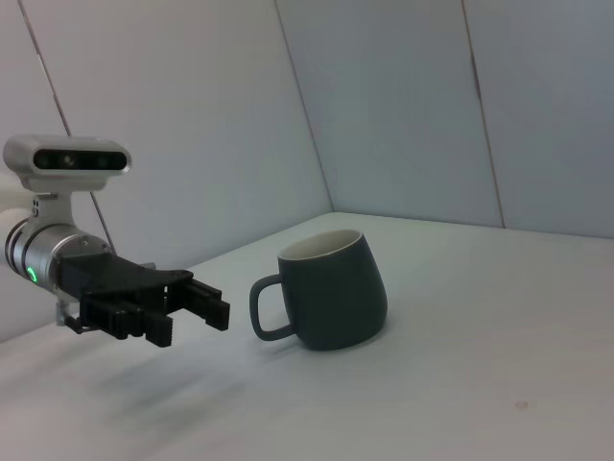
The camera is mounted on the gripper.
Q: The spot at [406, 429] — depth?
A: Looks like 37.8 cm.
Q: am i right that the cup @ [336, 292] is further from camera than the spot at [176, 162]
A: No.
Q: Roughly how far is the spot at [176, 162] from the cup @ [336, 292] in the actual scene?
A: They're about 50.5 cm apart.
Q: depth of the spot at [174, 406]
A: 49.1 cm from the camera.
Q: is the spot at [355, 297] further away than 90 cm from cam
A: No.
